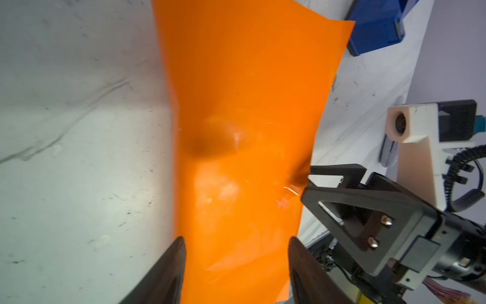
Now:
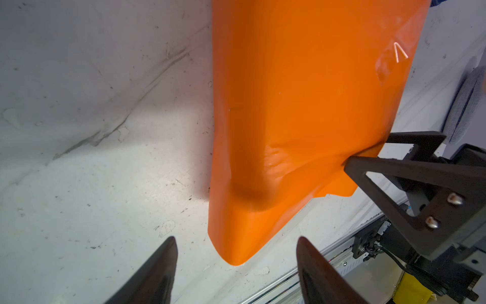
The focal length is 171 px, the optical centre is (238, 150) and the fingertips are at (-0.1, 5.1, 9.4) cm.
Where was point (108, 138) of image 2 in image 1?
[41, 154]
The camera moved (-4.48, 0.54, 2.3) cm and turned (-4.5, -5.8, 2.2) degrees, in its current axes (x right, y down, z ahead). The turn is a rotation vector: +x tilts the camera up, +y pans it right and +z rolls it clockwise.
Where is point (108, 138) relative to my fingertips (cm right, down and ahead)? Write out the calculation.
Match in image 1: (41, 154)
Lens distortion: small
Without the rotation = (41, 154) rotated by (4.5, 5.8, -2.2) degrees = (77, 147)
Parallax in x = 77 - 108 = -31 px
Pixels from centre = 77 - 238 = -161 px
Depth = (focal length · move right - pixels from centre · move ahead) / parallax = (171 · (-4.48) - (-161) · 2.3) / (-31) = (-766.08 - (-370.3)) / (-31) = -395.78 / (-31) = 12.8 cm
Right of the camera = (x - centre x) · depth / focal length = (108 - 238) · 12.8 / 171 = -9.7 cm
Down from the camera = (y - centre y) · depth / focal length = (138 - 150) · 12.8 / 171 = -0.9 cm
Offset = (right, down, depth) - fingertips = (-9.7, -0.9, 12.8) - (-0.1, 5.1, 9.4) = (-9.6, -6.0, 3.4) cm
Between the fingers? no
